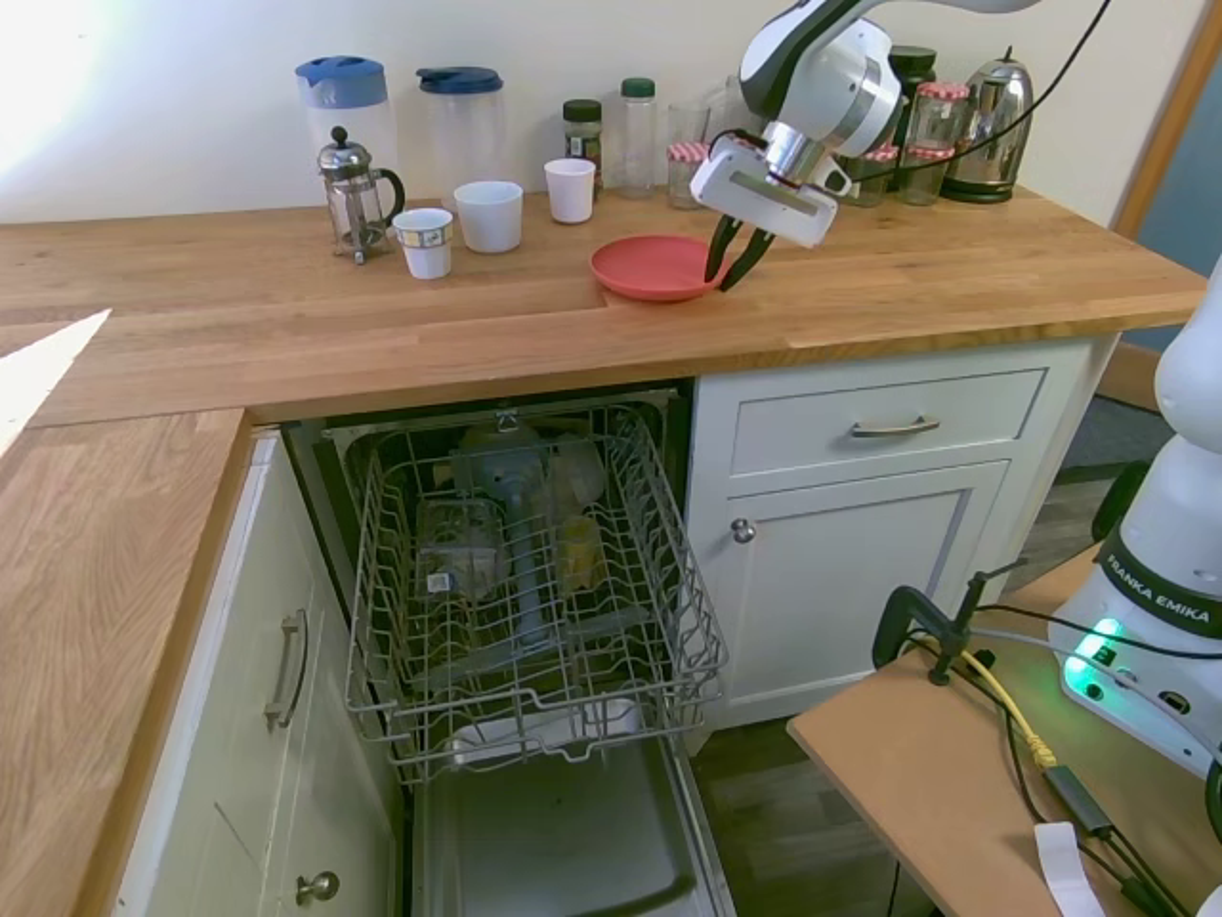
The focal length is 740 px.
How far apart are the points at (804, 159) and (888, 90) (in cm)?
13.3
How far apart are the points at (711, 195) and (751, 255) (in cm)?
11.4
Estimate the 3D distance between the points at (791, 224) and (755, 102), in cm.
22.0
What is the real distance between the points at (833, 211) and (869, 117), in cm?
19.3
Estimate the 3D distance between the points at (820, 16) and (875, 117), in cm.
13.2
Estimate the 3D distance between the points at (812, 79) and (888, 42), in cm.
14.7
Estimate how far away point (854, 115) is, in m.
0.776
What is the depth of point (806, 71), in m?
0.745
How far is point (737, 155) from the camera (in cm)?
89.5
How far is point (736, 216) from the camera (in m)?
0.955
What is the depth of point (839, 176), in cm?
92.6
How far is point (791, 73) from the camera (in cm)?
74.6
